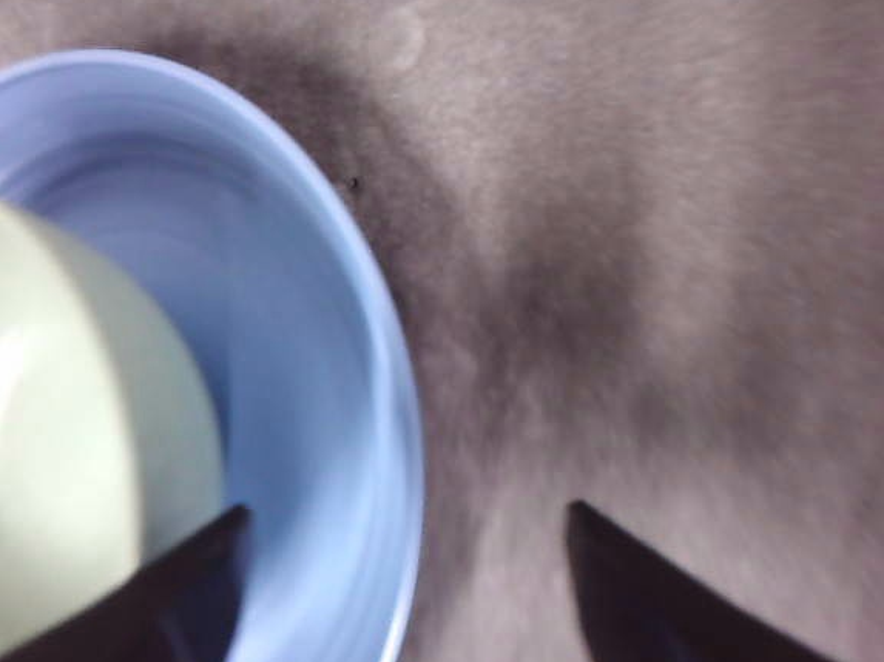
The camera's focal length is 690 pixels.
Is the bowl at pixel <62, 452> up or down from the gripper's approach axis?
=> Go down.
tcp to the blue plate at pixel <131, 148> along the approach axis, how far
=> Approx. 9.7 cm.
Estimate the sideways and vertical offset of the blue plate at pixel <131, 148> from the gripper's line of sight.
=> Slide 7.6 cm left and 5.6 cm up.
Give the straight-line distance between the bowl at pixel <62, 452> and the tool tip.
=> About 11.6 cm from the bowl at pixel <62, 452>.
